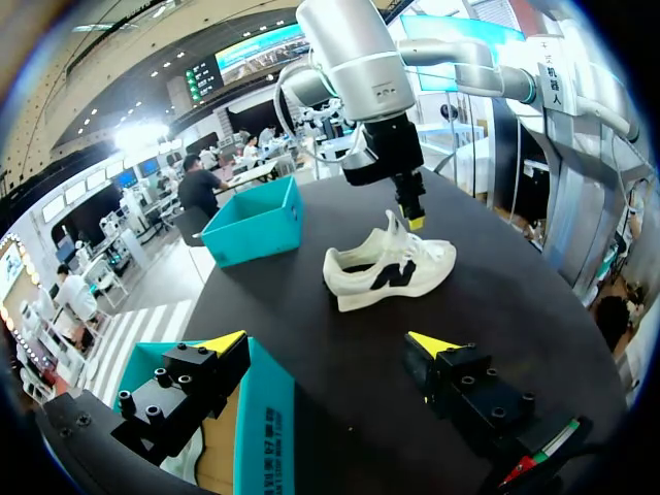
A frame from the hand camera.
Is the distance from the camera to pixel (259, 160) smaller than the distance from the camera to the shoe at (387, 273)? nope
